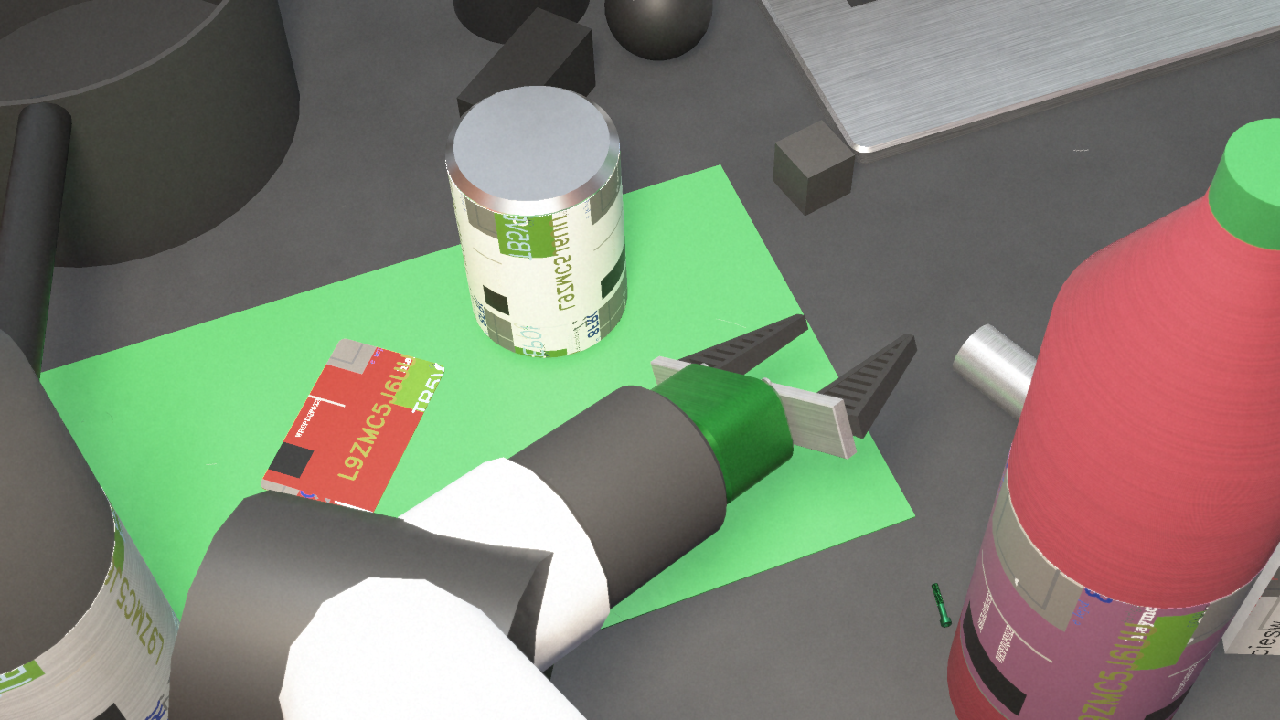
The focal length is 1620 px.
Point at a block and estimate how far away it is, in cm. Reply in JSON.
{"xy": [813, 167], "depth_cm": 78.1}
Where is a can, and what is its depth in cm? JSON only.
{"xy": [540, 219], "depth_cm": 66.8}
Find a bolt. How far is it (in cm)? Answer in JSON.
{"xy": [942, 609], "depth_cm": 67.1}
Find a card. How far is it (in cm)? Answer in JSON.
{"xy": [354, 426], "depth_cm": 73.4}
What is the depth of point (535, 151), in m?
0.680
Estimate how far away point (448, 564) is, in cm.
49.5
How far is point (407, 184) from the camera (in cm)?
81.9
